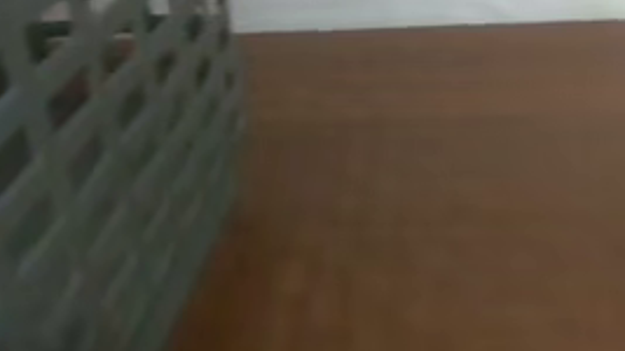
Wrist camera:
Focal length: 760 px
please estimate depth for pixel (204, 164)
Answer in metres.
The camera is 0.385 m from pixel (204, 164).
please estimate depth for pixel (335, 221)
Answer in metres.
The camera is 0.422 m from pixel (335, 221).
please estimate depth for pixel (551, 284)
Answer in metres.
The camera is 0.347 m from pixel (551, 284).
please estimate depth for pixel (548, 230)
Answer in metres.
The camera is 0.379 m from pixel (548, 230).
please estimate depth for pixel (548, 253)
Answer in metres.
The camera is 0.364 m from pixel (548, 253).
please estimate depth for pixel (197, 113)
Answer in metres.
The camera is 0.368 m from pixel (197, 113).
